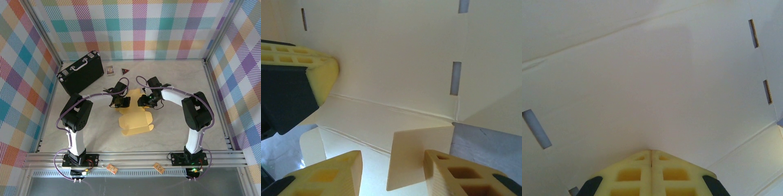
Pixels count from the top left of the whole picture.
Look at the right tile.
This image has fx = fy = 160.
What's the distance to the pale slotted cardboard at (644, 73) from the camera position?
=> 9.1 cm.
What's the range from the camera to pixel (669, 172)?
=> 7.1 cm.
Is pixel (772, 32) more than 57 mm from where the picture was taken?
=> Yes.
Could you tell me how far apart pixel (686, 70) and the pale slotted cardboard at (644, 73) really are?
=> 2.7 cm.
